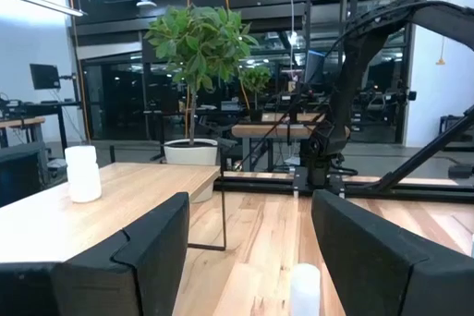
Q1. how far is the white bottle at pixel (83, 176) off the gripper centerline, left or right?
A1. The off-center distance of the white bottle at pixel (83, 176) from the gripper centerline is 165 mm to the left.

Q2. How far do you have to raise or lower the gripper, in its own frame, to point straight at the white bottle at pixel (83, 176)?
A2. The TCP, moving up or down in the end effector's frame to center on the white bottle at pixel (83, 176), needs to go 82 mm down.

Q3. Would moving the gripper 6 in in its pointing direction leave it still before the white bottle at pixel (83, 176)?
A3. yep

